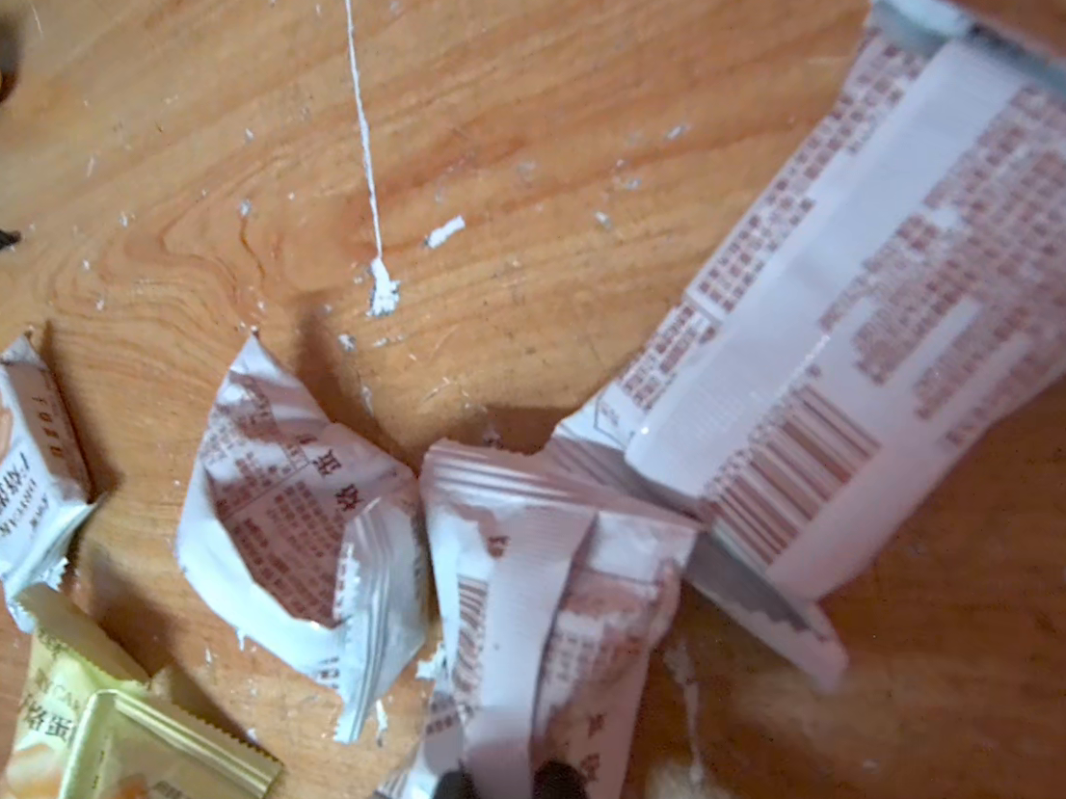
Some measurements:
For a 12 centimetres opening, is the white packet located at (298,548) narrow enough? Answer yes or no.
Yes
